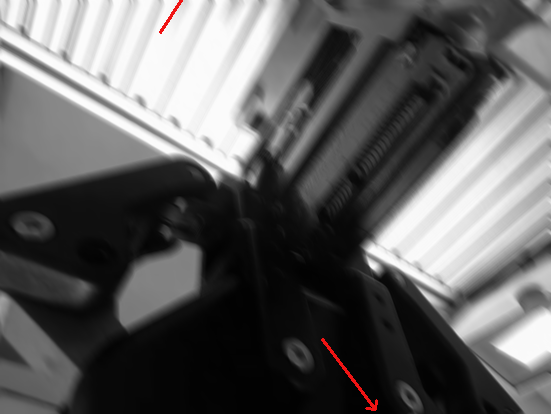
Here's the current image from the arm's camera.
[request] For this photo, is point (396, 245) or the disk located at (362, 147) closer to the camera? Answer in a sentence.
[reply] Between point (396, 245) and the disk located at (362, 147), the one closer to the camera is the disk located at (362, 147).
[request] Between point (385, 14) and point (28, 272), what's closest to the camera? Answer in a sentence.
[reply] Point (385, 14) and point (28, 272) differ in depth, and the closer of them is point (28, 272).
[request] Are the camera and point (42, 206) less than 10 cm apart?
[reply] Yes.
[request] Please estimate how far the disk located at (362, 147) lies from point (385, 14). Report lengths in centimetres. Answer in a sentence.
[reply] The segment joining the disk located at (362, 147) and point (385, 14) has a length of 5.0 cm.
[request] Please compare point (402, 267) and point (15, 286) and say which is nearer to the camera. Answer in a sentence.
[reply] Looking at point (402, 267) and point (15, 286), what sits nearer the lens is point (15, 286).
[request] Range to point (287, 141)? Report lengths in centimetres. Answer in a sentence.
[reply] The photo places point (287, 141) at a depth of 15.3 cm.
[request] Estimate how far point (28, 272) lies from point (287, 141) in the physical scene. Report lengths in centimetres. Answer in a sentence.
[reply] From point (287, 141) to point (28, 272) it is 11.3 cm.
